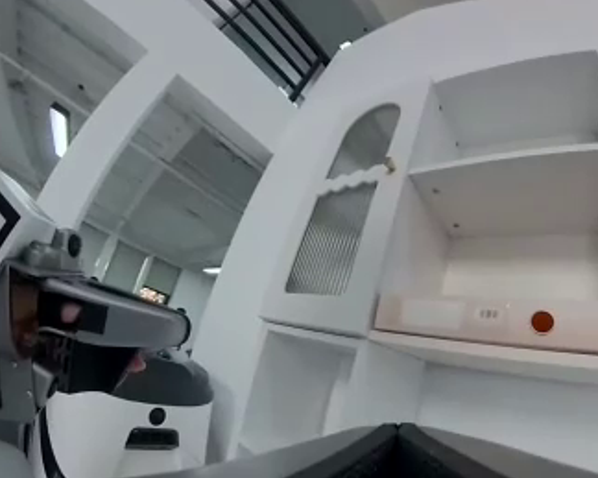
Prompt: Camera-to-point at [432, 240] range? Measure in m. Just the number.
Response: 0.54

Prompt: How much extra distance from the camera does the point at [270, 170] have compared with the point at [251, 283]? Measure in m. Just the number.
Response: 0.55

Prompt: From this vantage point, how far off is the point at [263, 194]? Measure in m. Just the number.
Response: 1.64

